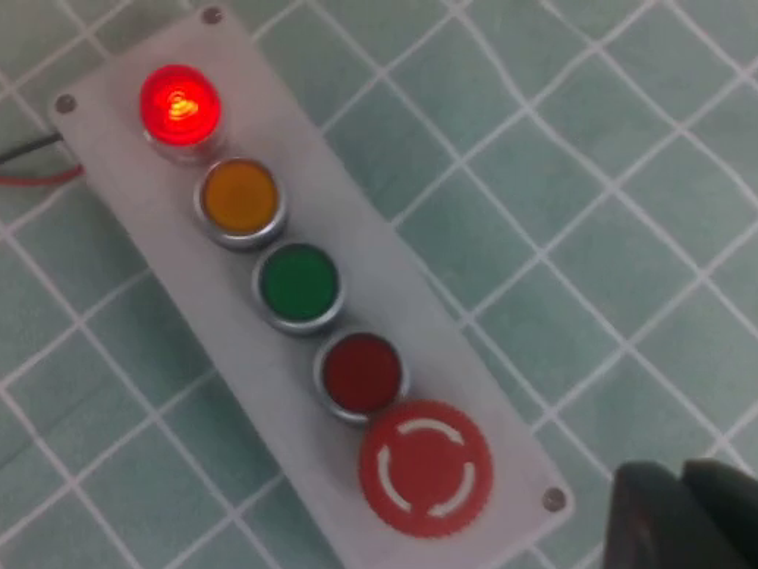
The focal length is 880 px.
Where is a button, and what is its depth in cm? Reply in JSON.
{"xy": [424, 462], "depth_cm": 25.4}
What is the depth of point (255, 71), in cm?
29.5
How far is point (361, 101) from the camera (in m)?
0.357
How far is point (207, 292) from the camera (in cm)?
28.1
